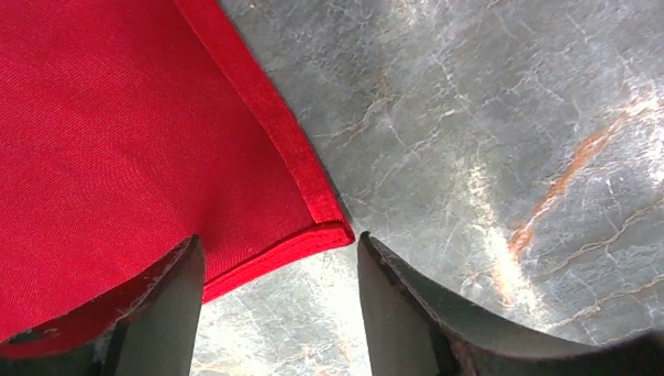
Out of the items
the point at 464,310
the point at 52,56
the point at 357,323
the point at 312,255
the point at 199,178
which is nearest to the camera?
the point at 464,310

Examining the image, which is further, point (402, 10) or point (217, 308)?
point (217, 308)

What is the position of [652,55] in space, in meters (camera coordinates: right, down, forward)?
(0.084, -0.035, 0.134)

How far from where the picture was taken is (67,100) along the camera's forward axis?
0.406ft

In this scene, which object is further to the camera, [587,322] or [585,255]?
[587,322]

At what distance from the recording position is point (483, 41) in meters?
0.13

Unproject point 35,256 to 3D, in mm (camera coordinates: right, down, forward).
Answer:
(-102, 24, 153)

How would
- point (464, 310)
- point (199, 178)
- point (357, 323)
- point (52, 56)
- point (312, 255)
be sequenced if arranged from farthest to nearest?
point (357, 323), point (312, 255), point (199, 178), point (52, 56), point (464, 310)

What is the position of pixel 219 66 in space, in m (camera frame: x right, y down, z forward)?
(-0.030, -0.032, 0.123)

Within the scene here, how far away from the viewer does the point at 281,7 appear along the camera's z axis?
0.12m

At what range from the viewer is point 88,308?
0.09m

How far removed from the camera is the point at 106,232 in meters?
0.15

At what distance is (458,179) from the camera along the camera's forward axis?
152 millimetres

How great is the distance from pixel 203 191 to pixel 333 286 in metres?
0.06

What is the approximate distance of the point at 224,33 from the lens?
0.387ft

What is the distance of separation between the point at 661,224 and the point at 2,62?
209mm

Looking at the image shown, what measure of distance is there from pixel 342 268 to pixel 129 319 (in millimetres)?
98

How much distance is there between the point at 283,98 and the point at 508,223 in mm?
87

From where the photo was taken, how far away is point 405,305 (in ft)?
0.31

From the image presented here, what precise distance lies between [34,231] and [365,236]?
108 mm

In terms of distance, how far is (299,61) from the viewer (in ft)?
0.41

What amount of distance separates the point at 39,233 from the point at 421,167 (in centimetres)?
12.6

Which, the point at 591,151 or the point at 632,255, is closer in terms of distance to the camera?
the point at 591,151
